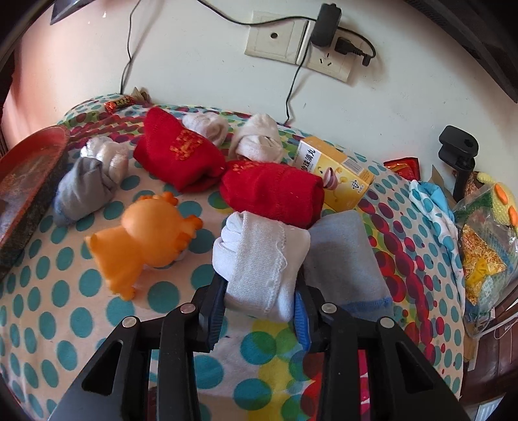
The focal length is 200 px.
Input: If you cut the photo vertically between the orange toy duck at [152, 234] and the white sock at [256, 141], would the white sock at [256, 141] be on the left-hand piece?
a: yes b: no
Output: b
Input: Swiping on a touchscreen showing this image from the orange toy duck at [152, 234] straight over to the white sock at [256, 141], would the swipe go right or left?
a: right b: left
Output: a
